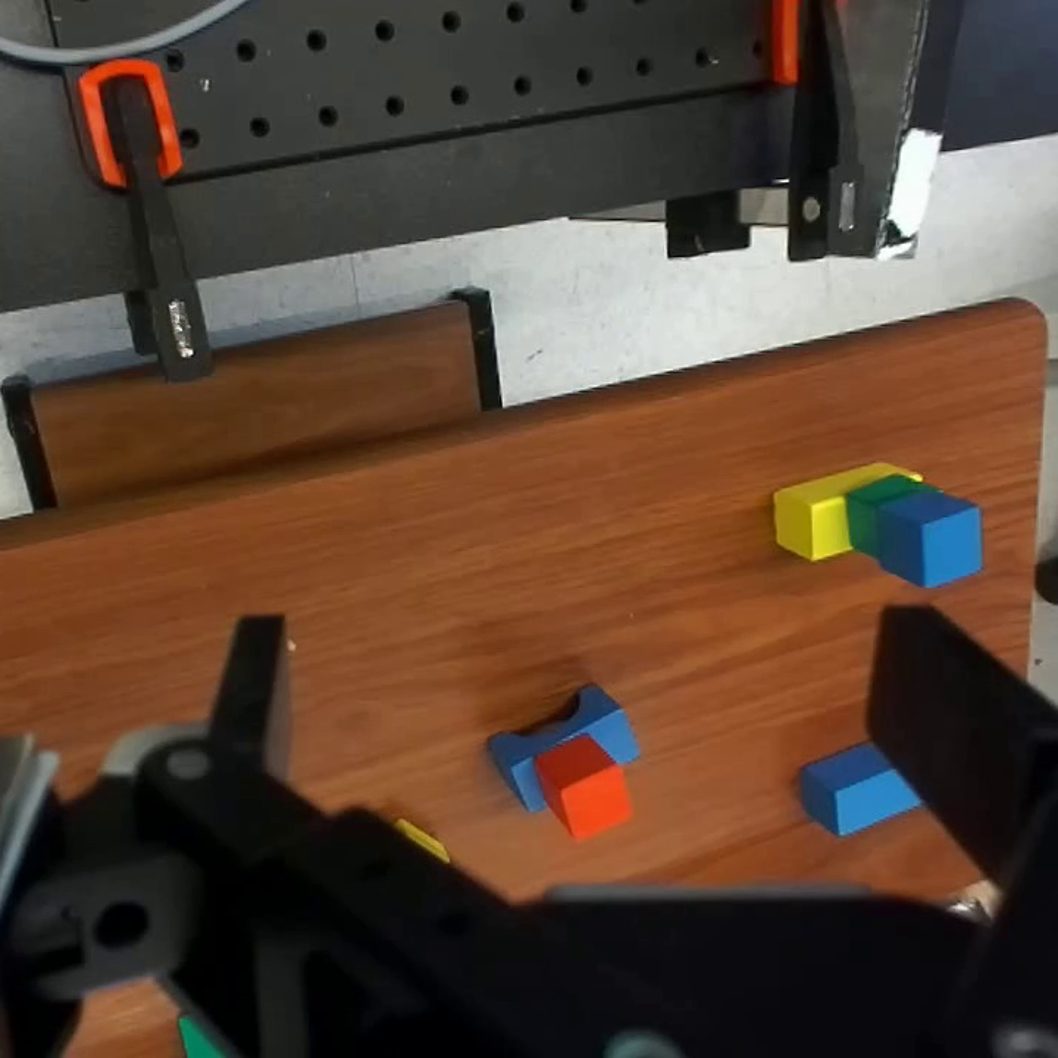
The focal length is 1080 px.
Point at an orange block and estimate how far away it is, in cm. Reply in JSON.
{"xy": [582, 781], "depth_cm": 47.9}
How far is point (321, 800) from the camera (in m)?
0.506
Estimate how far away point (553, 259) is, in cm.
126.6
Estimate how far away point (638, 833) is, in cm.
57.4
